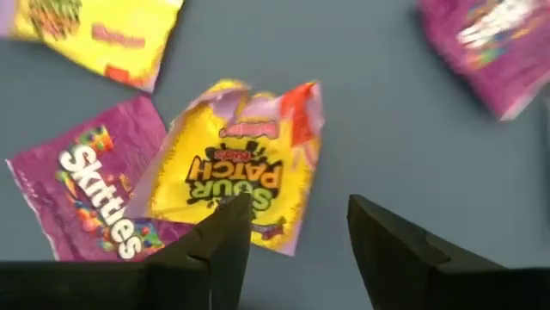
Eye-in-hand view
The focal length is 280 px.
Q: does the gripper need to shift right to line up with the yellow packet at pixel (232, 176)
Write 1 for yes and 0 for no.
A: 0
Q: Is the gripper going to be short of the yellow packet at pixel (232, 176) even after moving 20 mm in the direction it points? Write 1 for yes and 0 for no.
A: 0
